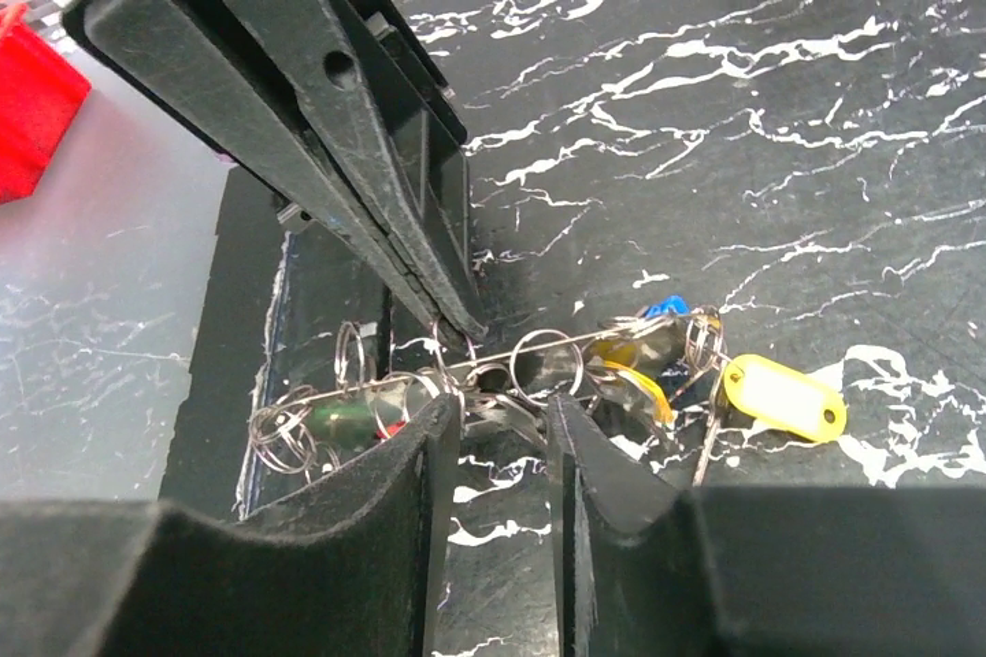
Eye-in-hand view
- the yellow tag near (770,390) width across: 2.2 centimeters
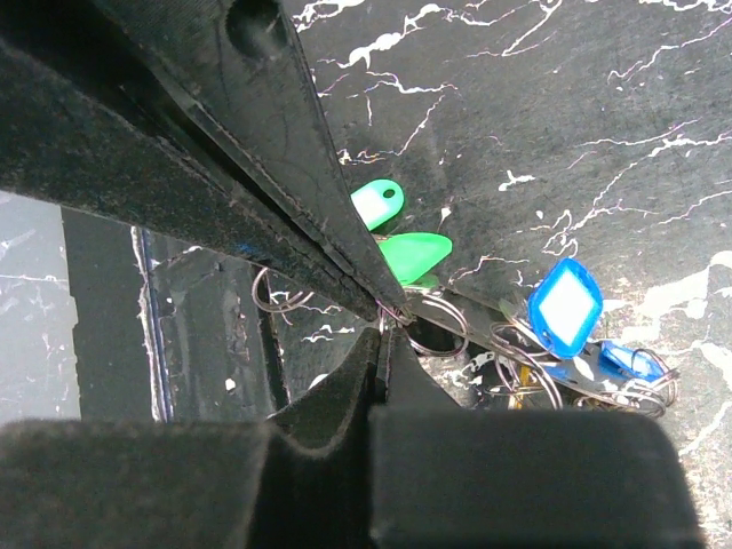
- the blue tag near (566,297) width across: 2.1 centimeters
